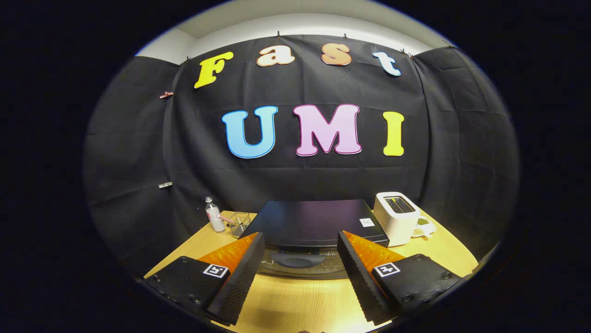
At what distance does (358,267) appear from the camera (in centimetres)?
7.4

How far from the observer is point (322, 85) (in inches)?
29.39

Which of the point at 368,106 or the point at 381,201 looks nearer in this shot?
the point at 381,201

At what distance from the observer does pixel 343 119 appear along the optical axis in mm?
783

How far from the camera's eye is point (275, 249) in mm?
268

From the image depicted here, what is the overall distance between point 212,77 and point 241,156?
0.719 m

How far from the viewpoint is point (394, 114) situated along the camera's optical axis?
0.773 metres

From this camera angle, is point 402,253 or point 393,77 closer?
point 402,253

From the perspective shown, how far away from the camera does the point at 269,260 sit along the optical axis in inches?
11.40

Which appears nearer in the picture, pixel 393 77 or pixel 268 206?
pixel 268 206

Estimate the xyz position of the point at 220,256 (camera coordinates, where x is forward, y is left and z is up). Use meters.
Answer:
(0.085, 0.060, -0.072)

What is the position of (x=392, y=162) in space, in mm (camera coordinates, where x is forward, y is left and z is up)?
(826, -580, 76)

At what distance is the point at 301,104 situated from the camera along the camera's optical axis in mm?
773

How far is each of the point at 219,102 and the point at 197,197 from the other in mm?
710

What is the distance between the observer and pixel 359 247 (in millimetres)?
102

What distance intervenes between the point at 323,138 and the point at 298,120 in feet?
0.600

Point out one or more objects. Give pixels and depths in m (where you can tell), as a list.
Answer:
- toaster oven [313, 224]: 0.339 m
- table [299, 305]

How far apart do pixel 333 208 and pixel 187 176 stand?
0.925 m
